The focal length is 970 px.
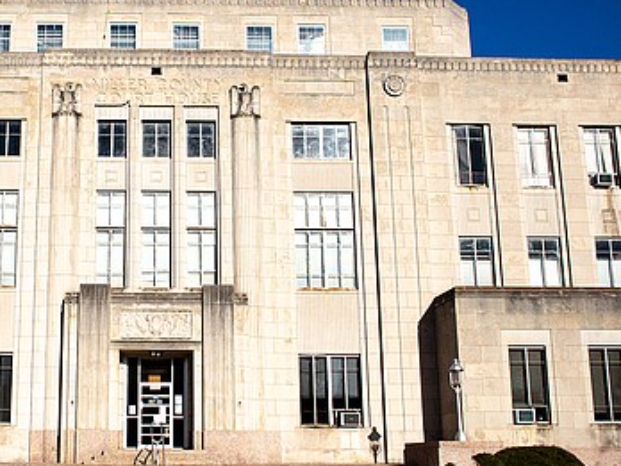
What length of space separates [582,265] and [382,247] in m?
7.66

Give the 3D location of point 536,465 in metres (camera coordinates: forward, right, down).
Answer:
(27.63, 5.99, 6.25)

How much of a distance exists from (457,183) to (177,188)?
10523 millimetres

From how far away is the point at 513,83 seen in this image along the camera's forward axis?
38748 mm

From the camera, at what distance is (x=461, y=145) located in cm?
3811

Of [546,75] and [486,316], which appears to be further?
[546,75]

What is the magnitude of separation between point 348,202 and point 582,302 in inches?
341

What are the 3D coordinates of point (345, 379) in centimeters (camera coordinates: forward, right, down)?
(3493, 117, 514)

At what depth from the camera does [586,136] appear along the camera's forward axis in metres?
39.3

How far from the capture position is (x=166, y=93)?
3609cm

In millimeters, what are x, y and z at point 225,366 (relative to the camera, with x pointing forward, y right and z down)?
(32777, -2855, 4498)

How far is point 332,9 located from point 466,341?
1606 centimetres

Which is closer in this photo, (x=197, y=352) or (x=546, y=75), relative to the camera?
(x=197, y=352)

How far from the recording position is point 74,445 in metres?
31.6

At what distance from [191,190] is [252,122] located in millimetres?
3383

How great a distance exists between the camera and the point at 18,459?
3203 centimetres

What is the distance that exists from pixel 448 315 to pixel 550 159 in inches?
352

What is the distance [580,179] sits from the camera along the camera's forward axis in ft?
127

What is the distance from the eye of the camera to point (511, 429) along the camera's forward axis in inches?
1256

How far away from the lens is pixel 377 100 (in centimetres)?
3735
